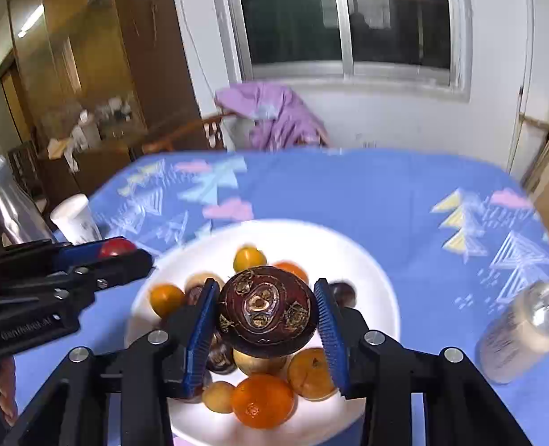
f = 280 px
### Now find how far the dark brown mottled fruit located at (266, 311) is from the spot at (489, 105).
approx. 139.6 centimetres

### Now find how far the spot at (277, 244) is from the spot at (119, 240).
approx. 19.3 centimetres

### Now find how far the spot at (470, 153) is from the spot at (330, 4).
approx. 98.9 centimetres

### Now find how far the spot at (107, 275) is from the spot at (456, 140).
approx. 140.7 centimetres

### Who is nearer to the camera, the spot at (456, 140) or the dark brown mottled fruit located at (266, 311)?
the dark brown mottled fruit located at (266, 311)

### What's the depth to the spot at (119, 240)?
approx. 16.7 centimetres

